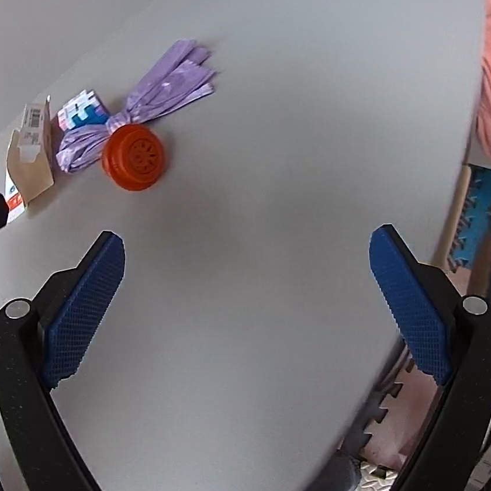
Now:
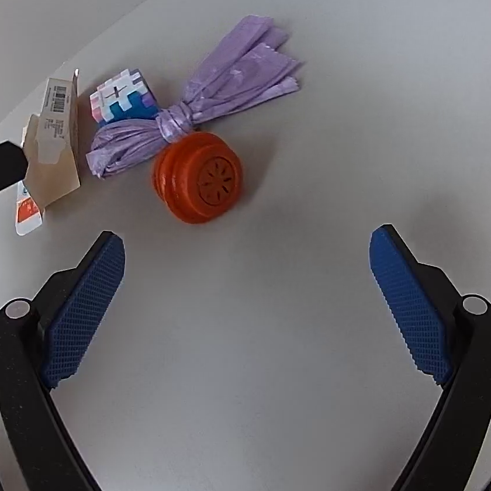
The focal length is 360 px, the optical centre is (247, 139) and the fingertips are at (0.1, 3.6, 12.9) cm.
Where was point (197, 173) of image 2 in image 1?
[128, 151]
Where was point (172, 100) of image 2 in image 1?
[118, 109]
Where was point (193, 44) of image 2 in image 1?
[138, 68]
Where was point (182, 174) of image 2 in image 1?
[118, 153]
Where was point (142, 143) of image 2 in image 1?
[96, 142]
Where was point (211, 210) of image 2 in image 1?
[143, 177]
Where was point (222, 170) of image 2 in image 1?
[148, 148]
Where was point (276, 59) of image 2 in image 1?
[198, 71]
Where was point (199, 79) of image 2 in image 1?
[137, 91]
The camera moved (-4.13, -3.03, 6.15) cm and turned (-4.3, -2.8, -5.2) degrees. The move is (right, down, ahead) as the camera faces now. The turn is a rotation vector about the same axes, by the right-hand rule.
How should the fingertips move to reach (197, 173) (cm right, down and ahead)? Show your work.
In image 1: (128, 151)
Lens distortion: small
Without the rotation = (128, 151) rotated by (4.3, 2.8, 5.2) degrees = (148, 114)
Disparity in y = 114 - 173 = -59 px
Pixels from centre = 114 - 139 = -25 px
Depth = (focal length × move down - pixels from centre × move ahead) / disparity = (360 × (-3.03) - (-25) × 6.15) / (-59) = (-1090.8 - (-153.75)) / (-59) = -937.05 / (-59) = 15.9 cm
Right of the camera = (x - centre x) × depth / focal length = (197 - 247) × 15.9 / 360 = -2.2 cm
Down from the camera = (y - centre y) × depth / focal length = (173 - 139) × 15.9 / 360 = 1.5 cm
From the fingertips = (right, down, depth) - fingertips = (-2.2, 1.5, 15.9) - (0.1, 3.6, 12.9) = (-2.3, -2.1, 3.0) cm
Would the fingertips close on that exact spot? no
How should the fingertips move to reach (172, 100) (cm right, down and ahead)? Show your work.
In image 1: (118, 109)
Lens distortion: too large to triangulate
Depth ≈ 26.2 cm
Right of the camera = (x - centre x) × depth / focal length = (172 - 247) × 26.2 / 360 = -5.5 cm
Down from the camera = (y - centre y) × depth / focal length = (100 - 139) × 26.2 / 360 = -2.8 cm
From the fingertips = (right, down, depth) - fingertips = (-5.5, -2.8, 26.2) - (0.1, 3.6, 12.9) = (-5.6, -6.4, 13.3) cm
Would the fingertips close on that exact spot? no
